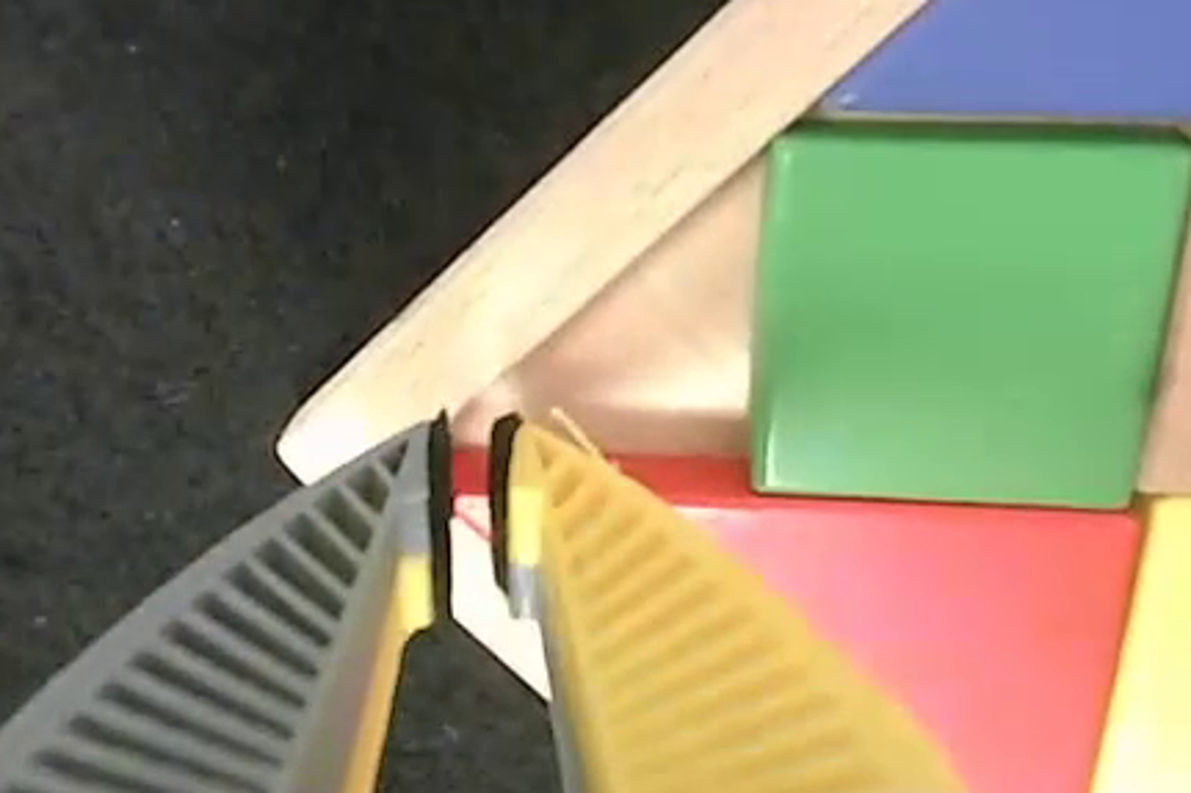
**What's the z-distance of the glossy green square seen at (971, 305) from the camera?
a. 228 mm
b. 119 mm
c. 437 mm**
b

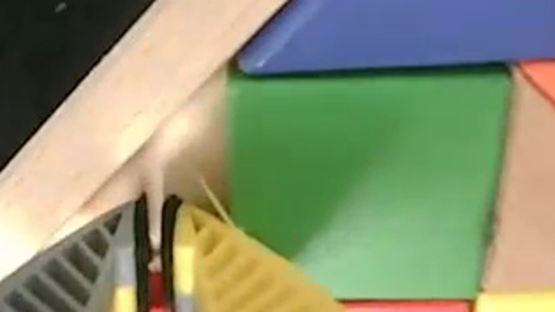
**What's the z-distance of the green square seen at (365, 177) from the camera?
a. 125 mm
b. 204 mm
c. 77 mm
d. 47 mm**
a

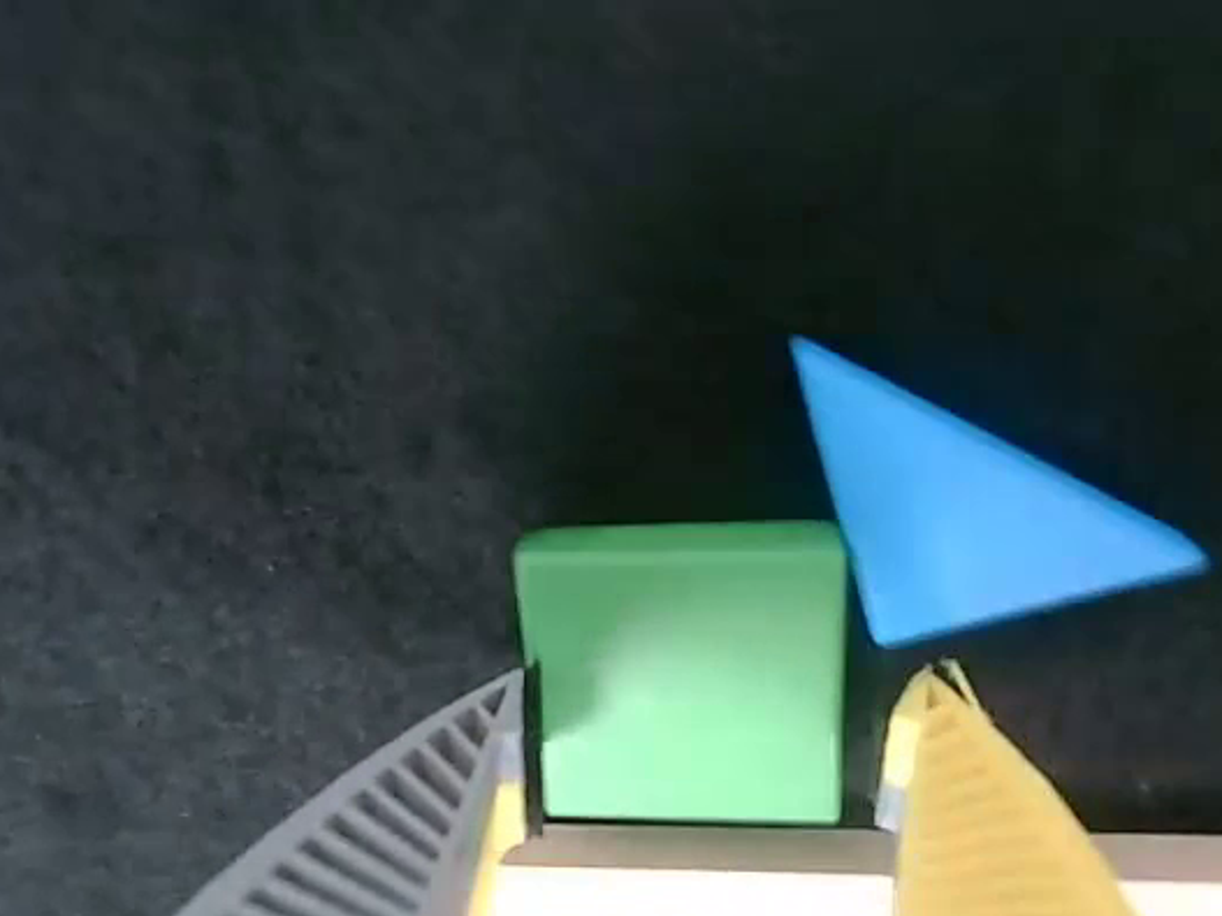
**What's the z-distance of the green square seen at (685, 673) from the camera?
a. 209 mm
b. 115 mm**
b

